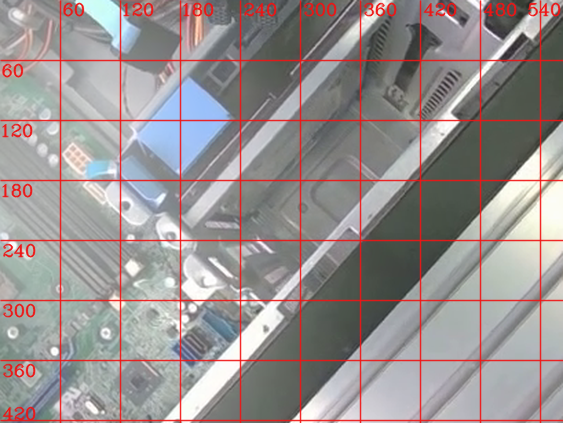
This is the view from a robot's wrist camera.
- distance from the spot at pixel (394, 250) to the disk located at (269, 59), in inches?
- 3.0 inches
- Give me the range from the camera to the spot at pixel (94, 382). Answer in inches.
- 12.6 inches
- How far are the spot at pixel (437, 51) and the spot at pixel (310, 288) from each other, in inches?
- 4.5 inches
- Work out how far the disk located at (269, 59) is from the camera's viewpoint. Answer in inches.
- 7.1 inches
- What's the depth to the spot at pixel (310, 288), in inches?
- 6.3 inches
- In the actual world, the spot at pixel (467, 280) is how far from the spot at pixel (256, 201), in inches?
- 5.2 inches
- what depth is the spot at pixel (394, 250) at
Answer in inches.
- 6.0 inches
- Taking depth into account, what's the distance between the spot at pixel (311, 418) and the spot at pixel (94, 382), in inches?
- 5.2 inches
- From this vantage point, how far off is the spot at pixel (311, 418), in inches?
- 12.8 inches
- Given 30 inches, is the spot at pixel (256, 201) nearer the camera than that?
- yes
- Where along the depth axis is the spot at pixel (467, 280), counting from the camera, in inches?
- 12.7 inches
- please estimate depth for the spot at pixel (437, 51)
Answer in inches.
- 8.4 inches
